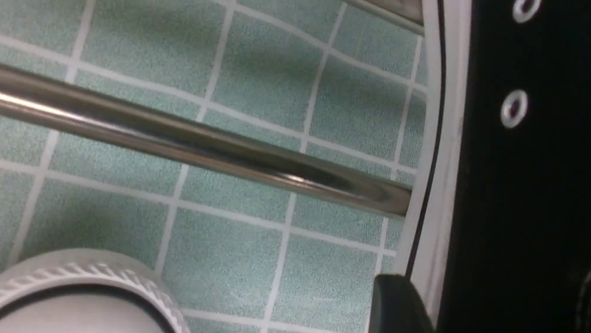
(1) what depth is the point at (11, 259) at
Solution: 6.9 inches
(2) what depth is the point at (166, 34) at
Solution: 8.0 inches
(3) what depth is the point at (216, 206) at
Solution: 8.2 inches
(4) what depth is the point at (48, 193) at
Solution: 7.2 inches
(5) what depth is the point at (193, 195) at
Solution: 8.0 inches
